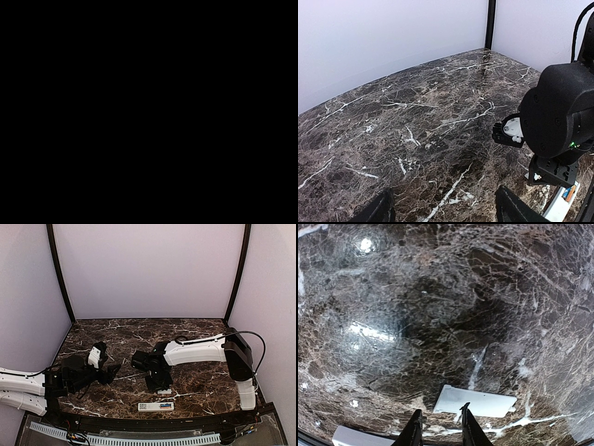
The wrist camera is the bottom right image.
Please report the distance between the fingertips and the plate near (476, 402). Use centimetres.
3 centimetres
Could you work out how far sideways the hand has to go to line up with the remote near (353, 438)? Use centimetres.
8 centimetres left
